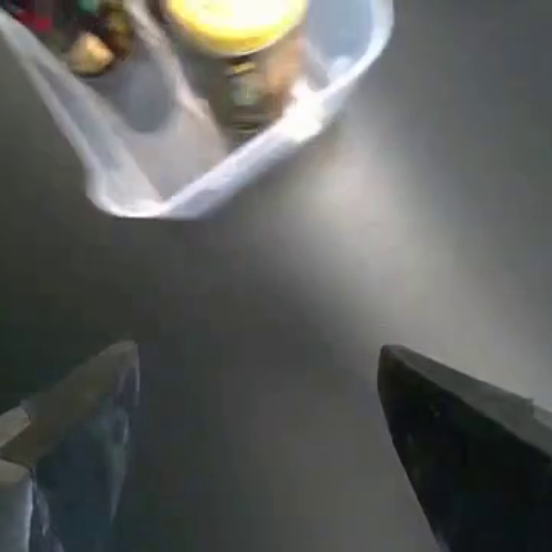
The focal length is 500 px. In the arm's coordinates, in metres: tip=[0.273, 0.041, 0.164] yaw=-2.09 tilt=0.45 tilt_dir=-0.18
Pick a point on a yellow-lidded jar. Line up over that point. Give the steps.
Yellow-lidded jar: pixel (241, 32)
Spot straight below the gripper: (284, 332)
Offset right in the image ≈ -0.010 m
Offset up in the image ≈ 0.107 m
Image right, in the arm's axes = (cos(yaw), sin(yaw)) = (cos(-2.09), sin(-2.09)) = (-0.496, -0.868)
Image up, in the arm's axes = (-sin(yaw), cos(yaw)) = (0.868, -0.496)
Move = offset right × image right + offset up × image up = -0.010 × (-0.496, -0.868) + 0.107 × (0.868, -0.496) = (0.098, -0.044) m
New position = tip + move = (0.273, 0.041) + (0.098, -0.044) = (0.371, -0.003) m
Length of the move = √(0.098² + (-0.044)²) = 0.107 m
Lined up to begin with (within 0.02 m)? 0.107 ≥ 0.02, so no
